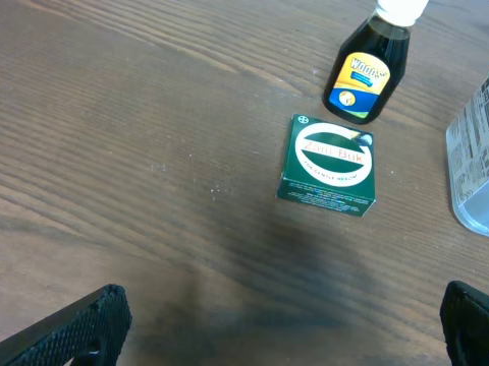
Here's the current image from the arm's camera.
Must the end effector translate rightward to align with the dark green ointment box at pixel column 328, row 169? (Y/N) Y
Must the end effector translate rightward to align with the bottle at pixel column 369, row 69? (Y/N) Y
how much further does the gripper need to advance to be level with the bottle at pixel column 369, row 69
Tell me briefly. Approximately 191 mm.
how much further forward from the gripper tips to the dark green ointment box at pixel column 328, row 169
Tell me briefly. Roughly 136 mm ahead of the tips.
